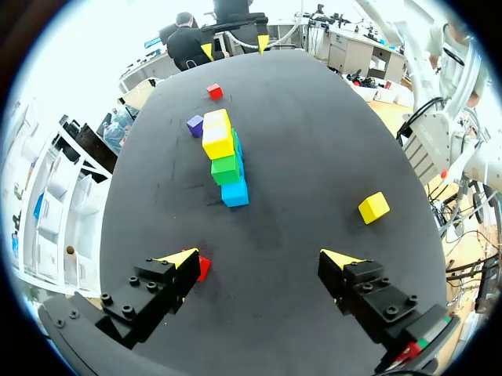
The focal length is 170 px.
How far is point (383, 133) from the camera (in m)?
0.27
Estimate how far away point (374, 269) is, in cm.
6.1
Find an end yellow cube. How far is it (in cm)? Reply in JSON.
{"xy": [215, 117], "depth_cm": 18.8}
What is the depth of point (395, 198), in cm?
20.3
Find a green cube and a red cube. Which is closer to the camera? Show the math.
Green cube: at (225, 171), depth ≈ 18.9 cm
Red cube: at (215, 92), depth ≈ 34.8 cm
Depths: 18.9 < 34.8
Closer to the camera: green cube
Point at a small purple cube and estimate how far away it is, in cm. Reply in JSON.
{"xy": [194, 124], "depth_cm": 28.1}
